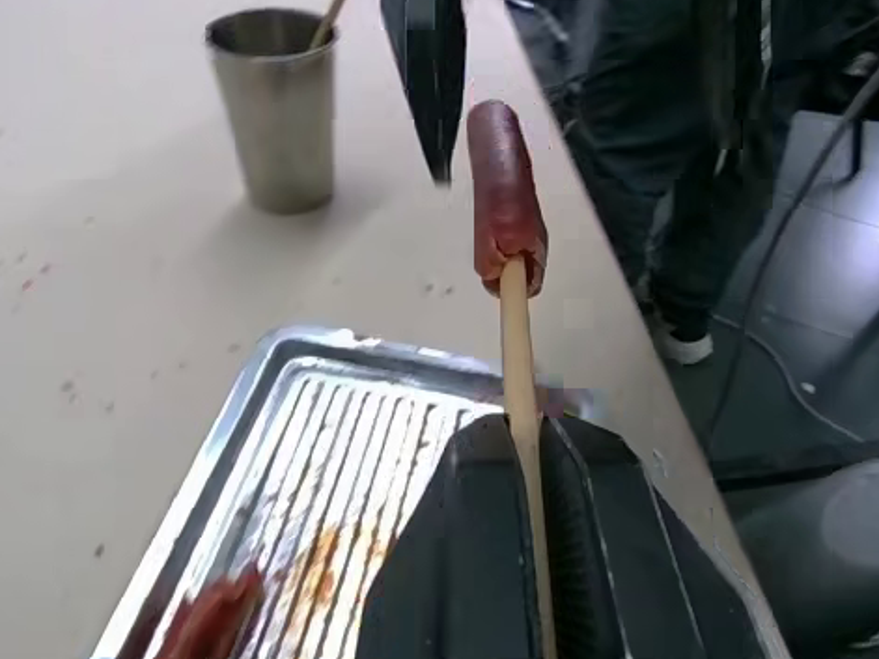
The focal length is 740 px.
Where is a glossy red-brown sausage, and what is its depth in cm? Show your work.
Position in the image: (508, 193)
Endpoints: (474, 200), (536, 196)
Size in pixels = sqrt((536 - 474)^2 + (200 - 196)^2) = 62 px
Real size ≈ 1.1 cm
Distance from the camera = focal length * real size / size in pixels = 740 * 1.1 / 62 = 13.1 cm
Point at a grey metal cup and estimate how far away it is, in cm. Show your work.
Position in the image: (277, 109)
Endpoints: (271, 8), (271, 211)
Size in pixels = 211 - 8 = 203 px
Real size ≈ 9.9 cm
Distance from the camera = focal length * real size / size in pixels = 740 * 9.9 / 203 = 36.1 cm
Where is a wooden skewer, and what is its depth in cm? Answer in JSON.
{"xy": [521, 379], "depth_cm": 10.5}
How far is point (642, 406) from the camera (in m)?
0.304
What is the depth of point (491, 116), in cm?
15.7
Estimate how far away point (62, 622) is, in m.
0.219
